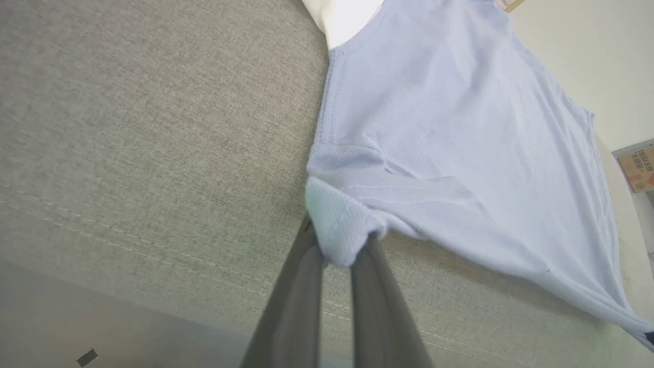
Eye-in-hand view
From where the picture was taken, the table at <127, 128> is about 12 centimeters away.
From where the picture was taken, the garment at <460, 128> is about 21 centimeters away.
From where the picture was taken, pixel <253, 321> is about 13 centimeters away.
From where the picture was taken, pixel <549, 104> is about 31 centimeters away.
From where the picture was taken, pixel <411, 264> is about 17 centimeters away.
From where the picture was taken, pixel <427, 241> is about 18 centimeters away.
